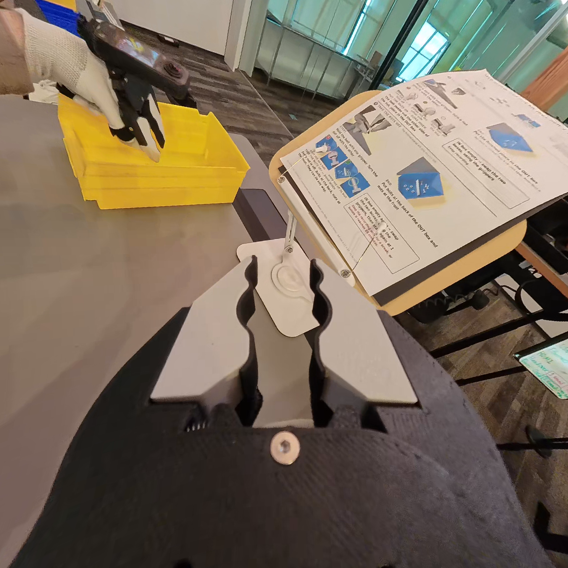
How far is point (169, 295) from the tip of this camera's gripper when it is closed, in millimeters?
307

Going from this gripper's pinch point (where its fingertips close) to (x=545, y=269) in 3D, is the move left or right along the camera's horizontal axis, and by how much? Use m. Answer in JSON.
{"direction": "right", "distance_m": 1.144}

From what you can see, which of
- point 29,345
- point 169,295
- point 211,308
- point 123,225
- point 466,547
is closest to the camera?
point 466,547

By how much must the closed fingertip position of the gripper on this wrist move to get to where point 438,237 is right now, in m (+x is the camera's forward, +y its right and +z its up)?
(0.159, 0.202, 0.046)

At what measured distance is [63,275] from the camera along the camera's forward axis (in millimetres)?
347

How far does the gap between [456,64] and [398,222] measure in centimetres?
626.7

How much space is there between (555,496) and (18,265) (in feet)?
11.205

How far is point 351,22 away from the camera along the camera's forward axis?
4.918 m

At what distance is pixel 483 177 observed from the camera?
1.034 feet

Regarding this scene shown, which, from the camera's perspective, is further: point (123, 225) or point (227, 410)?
point (123, 225)

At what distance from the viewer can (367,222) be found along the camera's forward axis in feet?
1.131

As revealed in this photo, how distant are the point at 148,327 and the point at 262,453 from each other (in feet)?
1.191

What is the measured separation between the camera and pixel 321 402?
1.257 ft

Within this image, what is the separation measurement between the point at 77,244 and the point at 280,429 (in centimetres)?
47.2

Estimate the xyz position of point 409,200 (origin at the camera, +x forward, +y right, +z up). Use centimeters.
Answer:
(33.5, 17.6, 11.8)

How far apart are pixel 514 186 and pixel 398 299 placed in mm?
204

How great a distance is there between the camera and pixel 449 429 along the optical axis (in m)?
0.057

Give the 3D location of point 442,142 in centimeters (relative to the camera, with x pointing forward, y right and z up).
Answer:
(34.3, 22.8, 20.4)

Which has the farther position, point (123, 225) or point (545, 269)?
point (545, 269)

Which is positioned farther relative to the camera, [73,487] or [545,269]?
[545,269]

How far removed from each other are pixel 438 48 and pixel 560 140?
6.378m

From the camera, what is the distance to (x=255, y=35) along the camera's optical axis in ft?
13.274

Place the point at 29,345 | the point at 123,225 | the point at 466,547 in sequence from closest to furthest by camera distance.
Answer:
the point at 466,547 < the point at 29,345 < the point at 123,225

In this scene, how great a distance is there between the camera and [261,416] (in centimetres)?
34.6

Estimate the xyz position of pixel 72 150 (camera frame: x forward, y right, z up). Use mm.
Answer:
(411, -364, 231)

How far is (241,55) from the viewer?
4.271m

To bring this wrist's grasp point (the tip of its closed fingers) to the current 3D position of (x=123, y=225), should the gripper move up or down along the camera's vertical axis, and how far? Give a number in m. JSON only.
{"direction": "up", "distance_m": 0.090}
